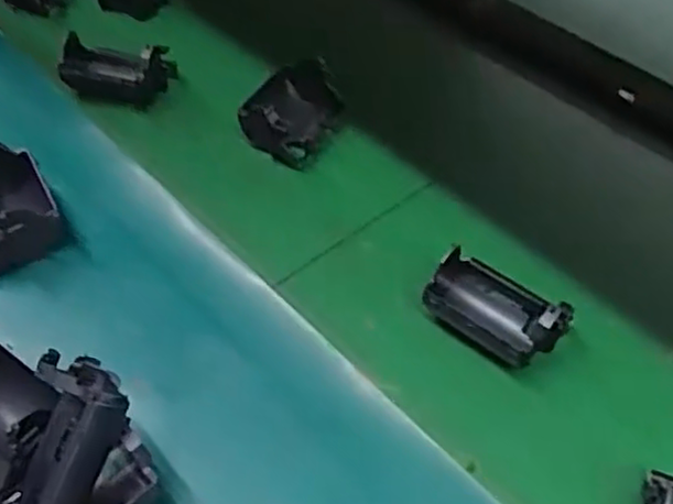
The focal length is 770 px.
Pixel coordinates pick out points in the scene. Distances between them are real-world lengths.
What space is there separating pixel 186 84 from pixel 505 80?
25.0cm

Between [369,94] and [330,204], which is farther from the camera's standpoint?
[369,94]

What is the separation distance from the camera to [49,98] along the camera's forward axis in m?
0.548

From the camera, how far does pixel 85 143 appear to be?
515 mm

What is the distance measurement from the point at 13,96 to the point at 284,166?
204 millimetres

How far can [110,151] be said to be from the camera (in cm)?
50.2

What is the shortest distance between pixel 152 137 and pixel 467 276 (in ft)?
0.871

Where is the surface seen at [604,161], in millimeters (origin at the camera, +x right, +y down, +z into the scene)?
(191, -65, 551)

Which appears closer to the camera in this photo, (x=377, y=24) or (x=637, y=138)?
(x=637, y=138)

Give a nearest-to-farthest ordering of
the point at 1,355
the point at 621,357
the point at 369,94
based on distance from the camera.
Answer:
1. the point at 1,355
2. the point at 621,357
3. the point at 369,94

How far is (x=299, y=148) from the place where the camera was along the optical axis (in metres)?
0.526

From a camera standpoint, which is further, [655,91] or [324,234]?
[655,91]

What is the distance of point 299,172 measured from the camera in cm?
51.7

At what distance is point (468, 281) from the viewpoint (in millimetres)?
449

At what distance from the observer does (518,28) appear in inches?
25.26

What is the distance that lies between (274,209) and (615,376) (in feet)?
0.783

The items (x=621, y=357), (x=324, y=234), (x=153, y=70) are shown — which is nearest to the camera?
(x=621, y=357)

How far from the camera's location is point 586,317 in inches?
17.37

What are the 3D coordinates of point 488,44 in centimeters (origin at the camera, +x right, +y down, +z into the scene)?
(12.5, -17.1, 63.4)

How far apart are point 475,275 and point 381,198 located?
87 mm

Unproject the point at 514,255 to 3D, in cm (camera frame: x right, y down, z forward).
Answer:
(10.9, 0.2, 47.0)

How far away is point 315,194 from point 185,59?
7.11 inches

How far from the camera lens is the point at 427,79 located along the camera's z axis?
630 millimetres
